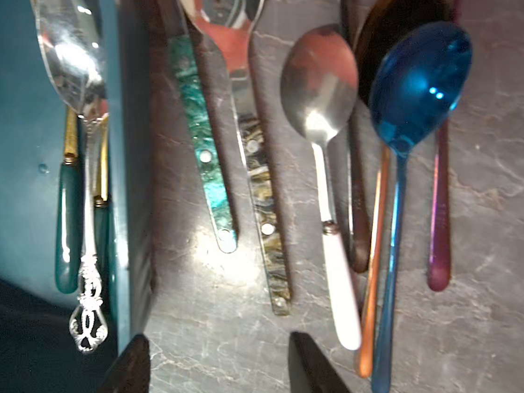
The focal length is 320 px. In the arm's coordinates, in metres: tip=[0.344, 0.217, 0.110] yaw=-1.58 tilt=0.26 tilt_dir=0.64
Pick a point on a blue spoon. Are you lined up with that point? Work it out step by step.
Blue spoon: pixel (413, 94)
Spot straight below the gripper: (247, 220)
Offset right in the picture: about 0.071 m
Offset up in the picture: about 0.071 m
Picture right, in the arm's axes = (cos(yaw), sin(yaw)) = (cos(-1.58), sin(-1.58)) = (-0.009, -1.000)
Picture up, in the arm's axes = (-sin(yaw), cos(yaw)) = (1.000, -0.009)
Move = offset right * picture right + offset up * picture up = 0.071 * (-0.009, -1.000) + 0.071 * (1.000, -0.009) = (0.070, -0.072) m
Goal = tip + move = (0.344, 0.217) + (0.070, -0.072) = (0.414, 0.145) m
Length of the move = sqrt(0.070^2 + (-0.072)^2) = 0.100 m
Lined up (within 0.02 m)? 0.100 >= 0.02, so no
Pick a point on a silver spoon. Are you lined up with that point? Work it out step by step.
Silver spoon: pixel (76, 60)
Spot straight below the gripper: (247, 220)
Offset right in the picture: about -0.081 m
Offset up in the picture: about 0.084 m
Picture right, in the arm's axes = (cos(yaw), sin(yaw)) = (cos(-1.58), sin(-1.58)) = (-0.009, -1.000)
Picture up, in the arm's axes = (-sin(yaw), cos(yaw)) = (1.000, -0.009)
Move = offset right * picture right + offset up * picture up = -0.081 * (-0.009, -1.000) + 0.084 * (1.000, -0.009) = (0.085, 0.080) m
Goal = tip + move = (0.344, 0.217) + (0.085, 0.080) = (0.429, 0.297) m
Length of the move = sqrt(0.085^2 + 0.080^2) = 0.117 m
Lined up (within 0.02 m)? 0.117 >= 0.02, so no
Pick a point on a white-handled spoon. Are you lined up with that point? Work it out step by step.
White-handled spoon: pixel (324, 94)
Spot straight below the gripper: (247, 220)
Offset right in the picture: about 0.036 m
Offset up in the picture: about 0.070 m
Picture right, in the arm's axes = (cos(yaw), sin(yaw)) = (cos(-1.58), sin(-1.58)) = (-0.009, -1.000)
Picture up, in the arm's axes = (-sin(yaw), cos(yaw)) = (1.000, -0.009)
Move = offset right * picture right + offset up * picture up = 0.036 * (-0.009, -1.000) + 0.070 * (1.000, -0.009) = (0.070, -0.037) m
Goal = tip + move = (0.344, 0.217) + (0.070, -0.037) = (0.414, 0.180) m
Length of the move = sqrt(0.070^2 + (-0.037)^2) = 0.079 m
Lined up (within 0.02 m)? 0.079 >= 0.02, so no
